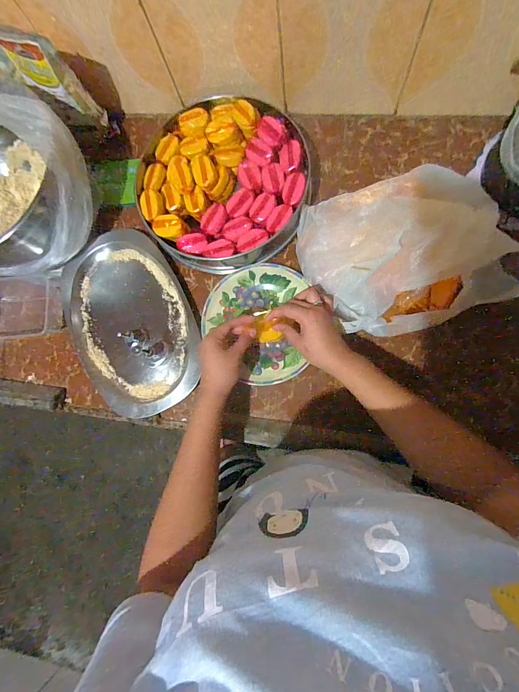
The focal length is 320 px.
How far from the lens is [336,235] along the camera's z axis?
0.486 metres

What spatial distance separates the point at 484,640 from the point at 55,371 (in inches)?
26.39

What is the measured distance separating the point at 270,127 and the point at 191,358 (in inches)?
15.80

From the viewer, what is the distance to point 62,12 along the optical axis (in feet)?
1.563

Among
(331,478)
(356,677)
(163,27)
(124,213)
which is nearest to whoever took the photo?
(356,677)

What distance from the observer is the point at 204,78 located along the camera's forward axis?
0.550 meters

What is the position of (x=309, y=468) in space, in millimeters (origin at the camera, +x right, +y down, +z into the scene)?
(58, 142, 368)

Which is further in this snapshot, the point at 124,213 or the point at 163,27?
the point at 124,213

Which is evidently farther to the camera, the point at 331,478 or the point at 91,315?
the point at 91,315

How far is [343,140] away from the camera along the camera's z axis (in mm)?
564

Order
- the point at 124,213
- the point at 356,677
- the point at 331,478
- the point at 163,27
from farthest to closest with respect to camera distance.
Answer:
the point at 124,213
the point at 163,27
the point at 331,478
the point at 356,677

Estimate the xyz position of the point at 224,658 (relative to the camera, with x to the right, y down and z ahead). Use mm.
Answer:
(-19, 172, 175)

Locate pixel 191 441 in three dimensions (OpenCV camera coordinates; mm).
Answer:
(-89, 126, 418)

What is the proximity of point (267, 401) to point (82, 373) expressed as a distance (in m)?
0.352

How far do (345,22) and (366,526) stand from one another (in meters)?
0.619

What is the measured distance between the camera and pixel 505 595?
0.173 meters

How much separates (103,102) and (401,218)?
59.8 cm

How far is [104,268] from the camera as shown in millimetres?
600

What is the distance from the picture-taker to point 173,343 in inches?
22.32

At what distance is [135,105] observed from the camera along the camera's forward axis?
616 mm

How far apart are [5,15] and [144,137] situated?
0.776ft

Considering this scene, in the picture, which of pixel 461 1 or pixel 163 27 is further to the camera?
pixel 163 27

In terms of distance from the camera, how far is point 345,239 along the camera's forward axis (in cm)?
47.8
